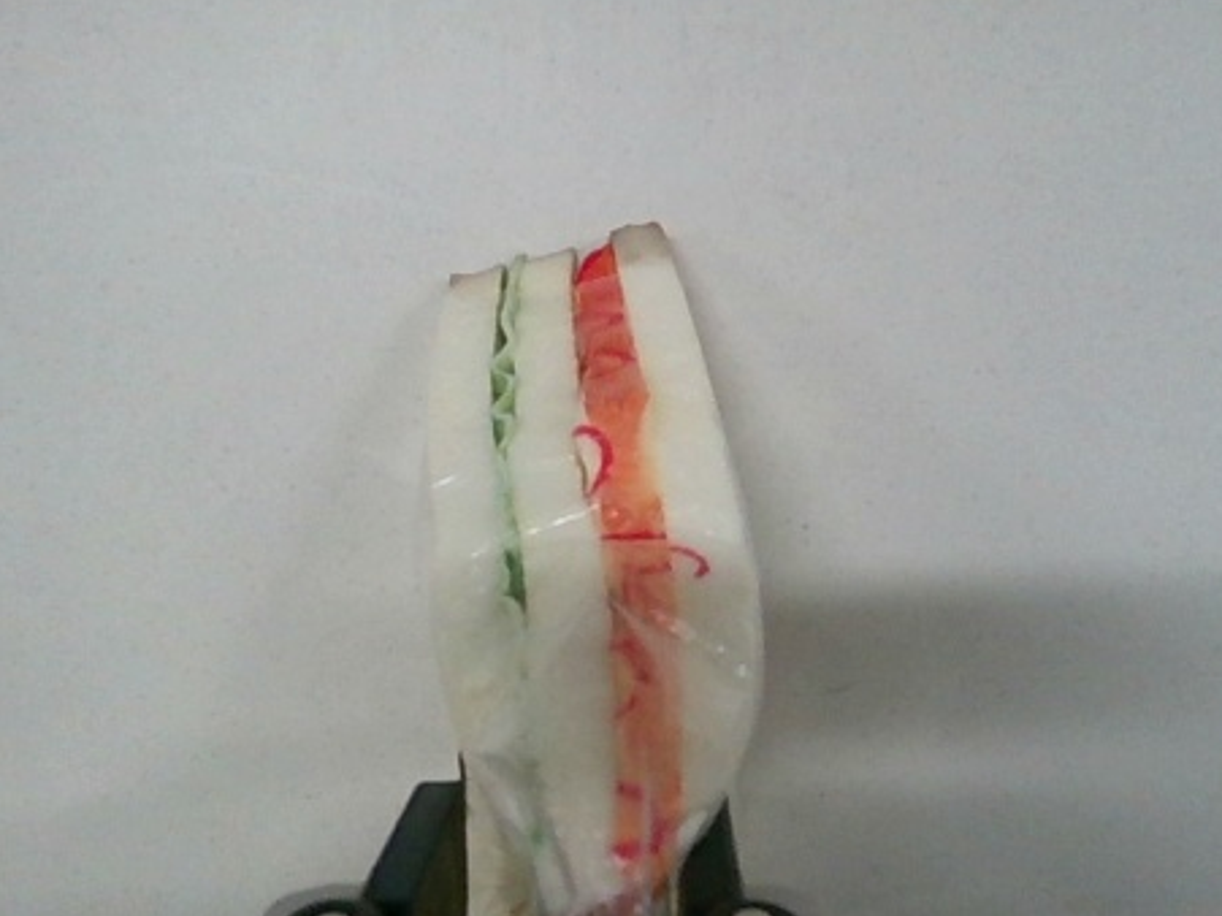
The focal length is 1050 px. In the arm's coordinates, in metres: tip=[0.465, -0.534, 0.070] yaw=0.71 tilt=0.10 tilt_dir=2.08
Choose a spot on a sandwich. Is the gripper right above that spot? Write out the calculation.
Sandwich: pixel (594, 573)
Spot straight below the gripper: (574, 838)
Gap right in the image ≈ 0.005 m
Gap up in the image ≈ 0.044 m
Image right, in the arm's axes = (cos(yaw), sin(yaw)) = (cos(0.71), sin(0.71)) = (0.758, 0.652)
Image up, in the arm's axes = (-sin(yaw), cos(yaw)) = (-0.652, 0.758)
Move = gap right · image right + gap up · image up = 0.005 · (0.758, 0.652) + 0.044 · (-0.652, 0.758) = (-0.025, 0.037) m
New position = tip + move = (0.465, -0.534) + (-0.025, 0.037) = (0.440, -0.497) m
Length of the move = √((-0.025)² + 0.037²) = 0.045 m
Lined up (within 0.02 m)? 0.045 ≥ 0.02, so no
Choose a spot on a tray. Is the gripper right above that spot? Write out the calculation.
Tray: pixel (107, 245)
Spot straight below the gripper: (574, 838)
Gap right in the image ≈ -0.098 m
Gap up in the image ≈ 0.104 m
Image right, in the arm's axes = (cos(yaw), sin(yaw)) = (cos(0.71), sin(0.71)) = (0.758, 0.652)
Image up, in the arm's axes = (-sin(yaw), cos(yaw)) = (-0.652, 0.758)
Move = gap right · image right + gap up · image up = -0.098 · (0.758, 0.652) + 0.104 · (-0.652, 0.758) = (-0.142, 0.015) m
New position = tip + move = (0.465, -0.534) + (-0.142, 0.015) = (0.323, -0.519) m
Length of the move = √((-0.142)² + 0.015²) = 0.143 m
Lined up (within 0.02 m)? 0.143 ≥ 0.02, so no
